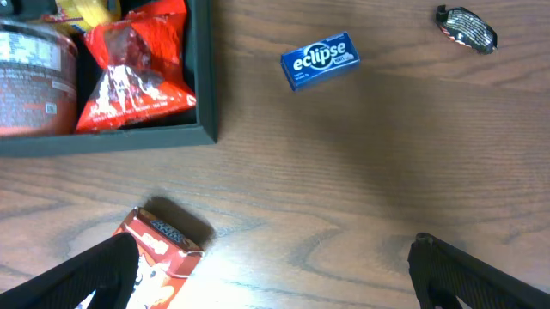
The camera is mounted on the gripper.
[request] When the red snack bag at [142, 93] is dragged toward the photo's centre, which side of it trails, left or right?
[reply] left
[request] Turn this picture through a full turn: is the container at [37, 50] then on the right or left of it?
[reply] left
